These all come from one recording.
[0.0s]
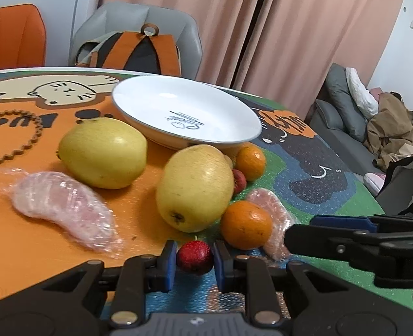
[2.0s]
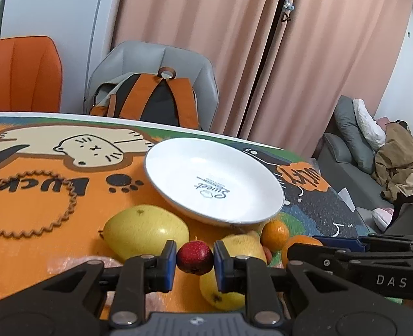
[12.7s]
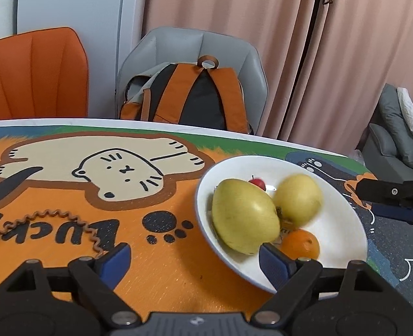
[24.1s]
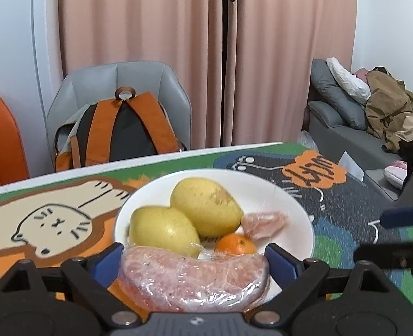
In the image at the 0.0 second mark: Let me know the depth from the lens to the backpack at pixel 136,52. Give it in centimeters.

70

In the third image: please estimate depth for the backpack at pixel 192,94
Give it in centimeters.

66

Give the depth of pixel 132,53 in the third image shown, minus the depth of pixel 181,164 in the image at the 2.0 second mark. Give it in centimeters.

31

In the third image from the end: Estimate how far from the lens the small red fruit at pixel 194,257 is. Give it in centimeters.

12

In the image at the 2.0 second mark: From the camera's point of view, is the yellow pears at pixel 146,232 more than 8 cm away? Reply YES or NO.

YES

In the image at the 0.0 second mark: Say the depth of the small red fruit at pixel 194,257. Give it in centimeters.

13

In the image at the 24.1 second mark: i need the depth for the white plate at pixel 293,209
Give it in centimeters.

27

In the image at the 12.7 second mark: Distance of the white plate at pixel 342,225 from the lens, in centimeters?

26

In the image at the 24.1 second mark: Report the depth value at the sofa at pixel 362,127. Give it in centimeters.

170

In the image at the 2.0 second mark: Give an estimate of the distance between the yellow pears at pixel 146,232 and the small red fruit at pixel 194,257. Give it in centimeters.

9

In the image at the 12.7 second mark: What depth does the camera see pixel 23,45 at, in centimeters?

65

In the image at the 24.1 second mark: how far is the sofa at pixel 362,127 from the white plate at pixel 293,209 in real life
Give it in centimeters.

190

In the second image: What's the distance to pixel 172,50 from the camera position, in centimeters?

88

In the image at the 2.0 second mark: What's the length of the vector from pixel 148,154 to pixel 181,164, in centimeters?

7

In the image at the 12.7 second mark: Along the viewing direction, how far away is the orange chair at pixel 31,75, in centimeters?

70

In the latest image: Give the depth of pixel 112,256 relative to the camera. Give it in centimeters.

12

